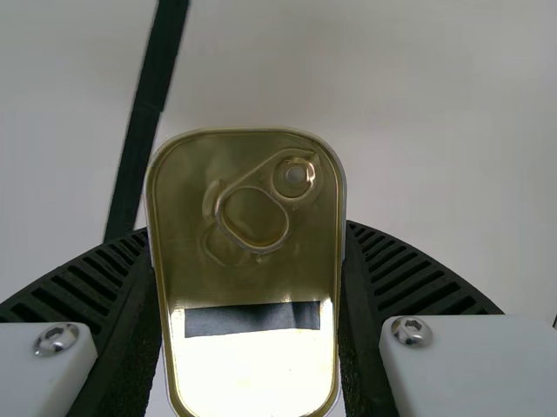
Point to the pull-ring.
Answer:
[251, 220]

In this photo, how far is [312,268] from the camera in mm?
99

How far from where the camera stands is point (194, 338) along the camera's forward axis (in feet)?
0.325

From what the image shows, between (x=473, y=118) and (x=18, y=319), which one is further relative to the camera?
(x=473, y=118)

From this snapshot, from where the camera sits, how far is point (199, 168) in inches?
3.68

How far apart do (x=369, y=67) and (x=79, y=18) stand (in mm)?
182

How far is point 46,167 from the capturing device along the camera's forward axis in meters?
0.215

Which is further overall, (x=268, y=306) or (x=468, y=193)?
(x=468, y=193)

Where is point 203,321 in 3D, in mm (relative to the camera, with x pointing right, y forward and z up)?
(-22, 99, -33)

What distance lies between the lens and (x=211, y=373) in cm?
10.0

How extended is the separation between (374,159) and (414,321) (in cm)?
17.5

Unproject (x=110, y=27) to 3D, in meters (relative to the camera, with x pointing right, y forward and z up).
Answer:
(-0.103, 0.208, 0.111)

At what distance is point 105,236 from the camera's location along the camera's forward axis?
22.2 cm

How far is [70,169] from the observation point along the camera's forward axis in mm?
216

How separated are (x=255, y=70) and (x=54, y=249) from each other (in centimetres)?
17.4

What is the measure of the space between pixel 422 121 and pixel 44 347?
22.9 centimetres

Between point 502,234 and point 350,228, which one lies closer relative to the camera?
point 350,228

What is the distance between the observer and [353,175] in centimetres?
22.7
